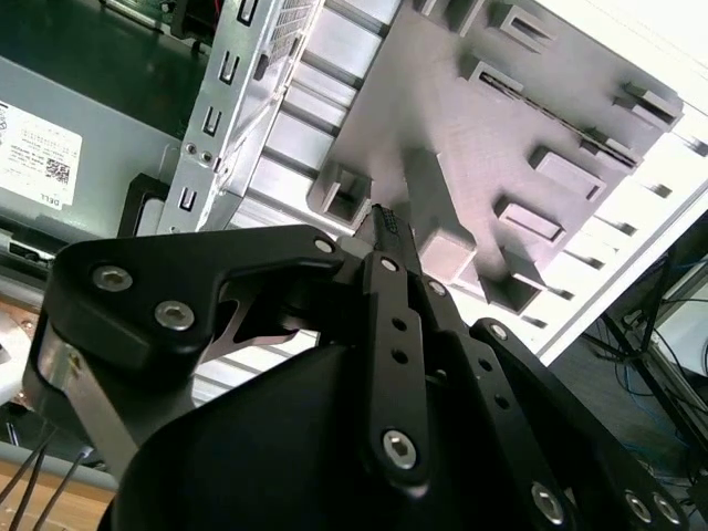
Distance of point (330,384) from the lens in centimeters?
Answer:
8.2
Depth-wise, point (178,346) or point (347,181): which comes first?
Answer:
point (178,346)
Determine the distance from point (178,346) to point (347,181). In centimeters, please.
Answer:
28.6
